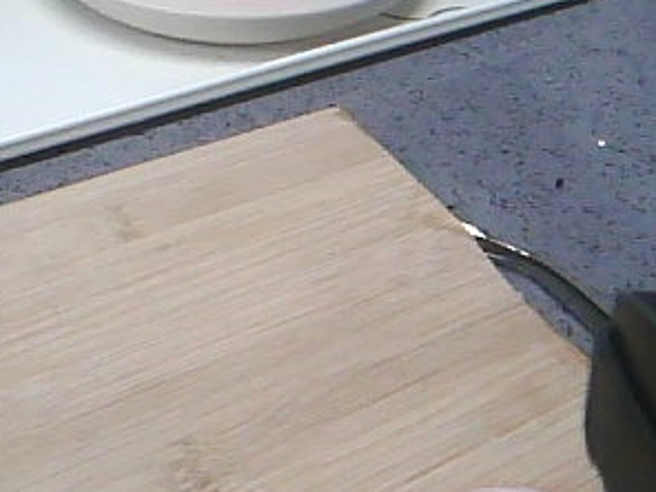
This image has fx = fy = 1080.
depth at the spot at pixel [96, 25] (cm): 45.8
the spot at pixel [468, 311] depth (cm): 32.4
estimated depth of the spot at pixel [342, 400] (cm): 29.7
viewer distance to the spot at pixel [138, 349] (cm): 30.6
the spot at pixel [391, 353] camera depth (cm): 31.1
depth reading for the spot at pixel [530, 428] (cm): 29.4
straight-line distance the spot at pixel [391, 353] to the spot at pixel [96, 25] (cm): 22.5
